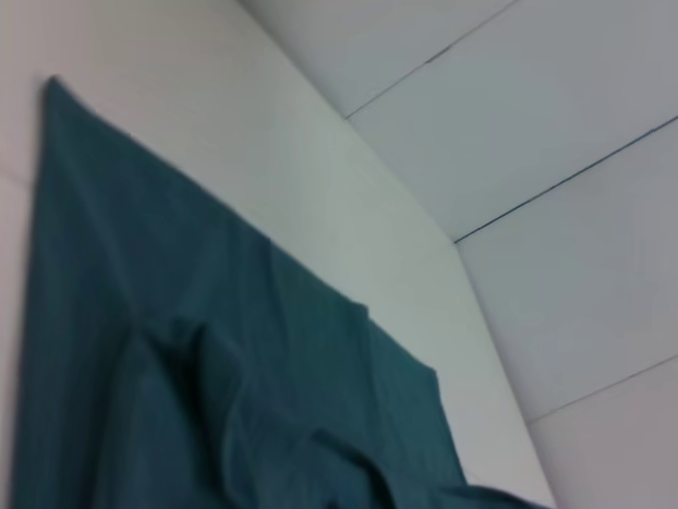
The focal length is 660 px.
Prompt: Which object lies further away from the lens, the surface at (x=350, y=228) or the blue shirt at (x=210, y=375)? Use a full sentence.
Response: From the camera's viewpoint, the farther of the surface at (x=350, y=228) and the blue shirt at (x=210, y=375) is the surface at (x=350, y=228).

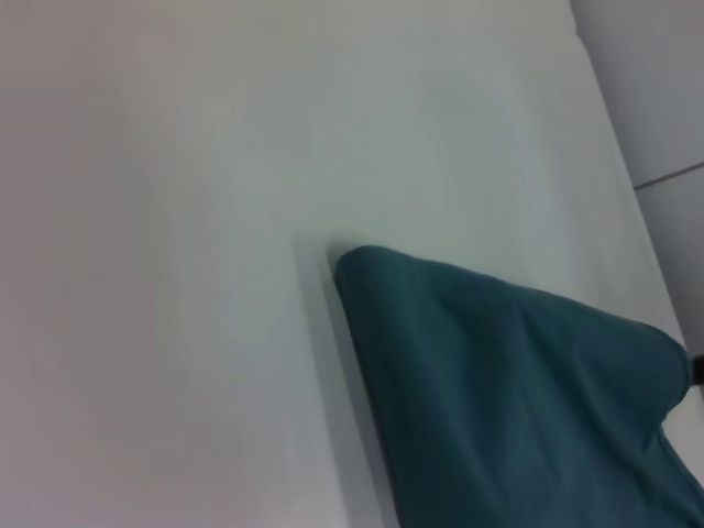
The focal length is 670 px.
Prompt: Which object lies further away from the lens, the surface at (x=42, y=414) or the surface at (x=638, y=240)? Use a full sentence.
Response: From the camera's viewpoint, the farther of the surface at (x=42, y=414) and the surface at (x=638, y=240) is the surface at (x=638, y=240).

